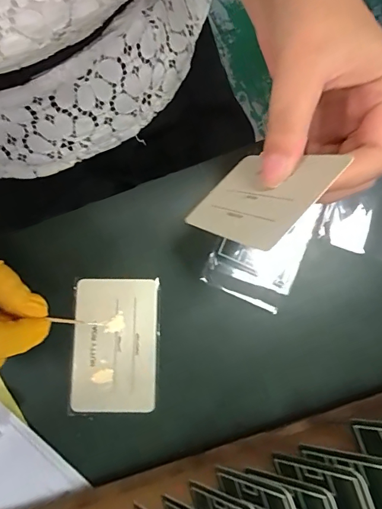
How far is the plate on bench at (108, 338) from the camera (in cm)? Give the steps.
Edges: (115, 278), (112, 412)
Physical size ≈ 8.9 cm
Apparent size = √((115 − 112)² + (412 − 278)²) = 134 px
Focal length ≈ 410 px
Depth = focal length × physical size / apparent size = 410 × 8.9 / 134 = 27.2 cm
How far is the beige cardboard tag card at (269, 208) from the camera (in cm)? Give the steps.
Edges: (186, 222), (352, 158)
Physical size ≈ 8.5 cm
Apparent size = √((352 − 186)² + (222 − 158)²) = 178 px
Depth = focal length × physical size / apparent size = 410 × 8.5 / 178 = 19.6 cm
